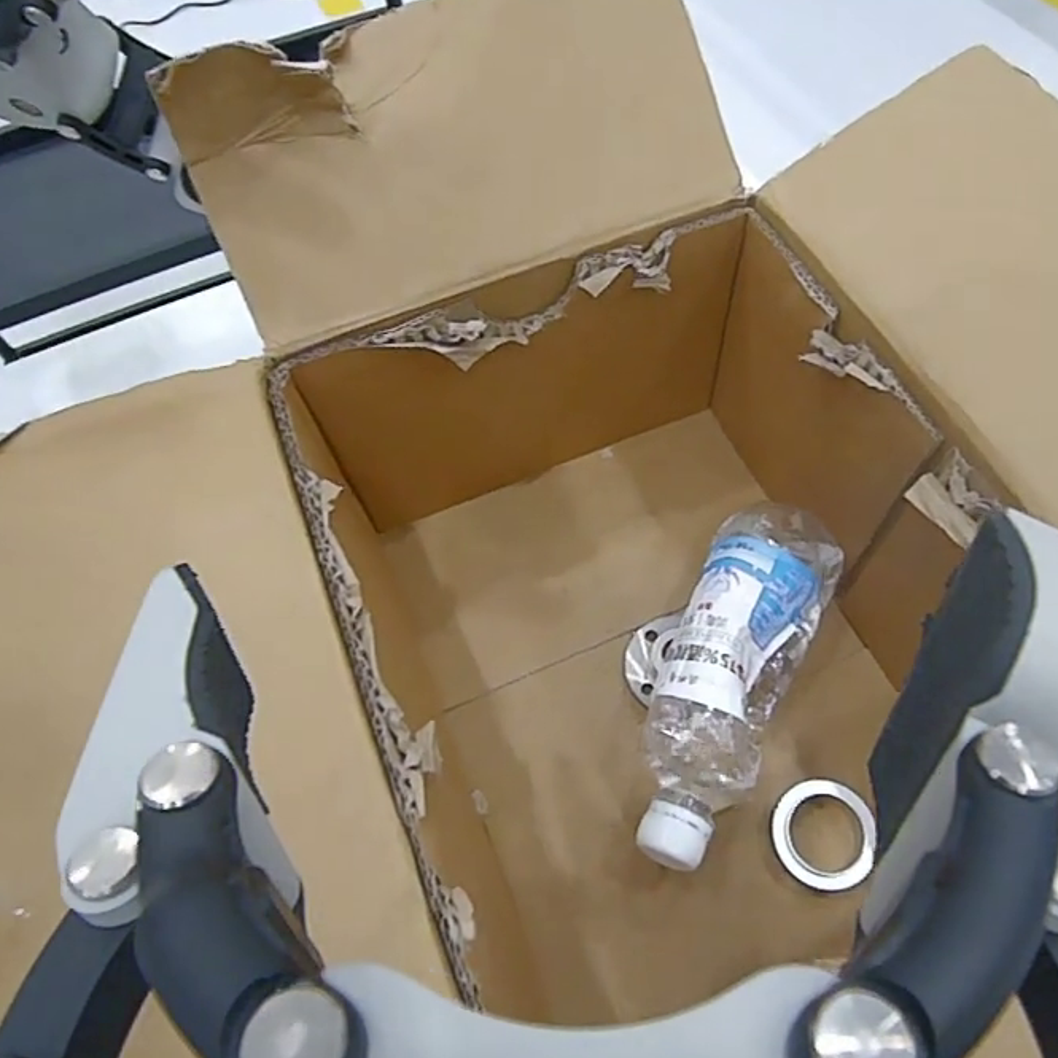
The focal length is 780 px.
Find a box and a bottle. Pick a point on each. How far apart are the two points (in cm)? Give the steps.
Box: at (538, 328), depth ≈ 36.7 cm
Bottle: at (735, 648), depth ≈ 35.0 cm
Gap in the image plane ≈ 17.3 cm
Depth gap = 36.7 - 35.0 = 1.7 cm
Straight-line distance = √(gap in the image plane² + depth gap²) = √(17.3² + 1.7²) = 17.4 cm
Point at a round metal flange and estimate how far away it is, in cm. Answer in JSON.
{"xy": [799, 794], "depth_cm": 37.5}
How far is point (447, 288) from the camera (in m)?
0.332
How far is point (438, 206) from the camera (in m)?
0.330
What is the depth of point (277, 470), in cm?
28.9
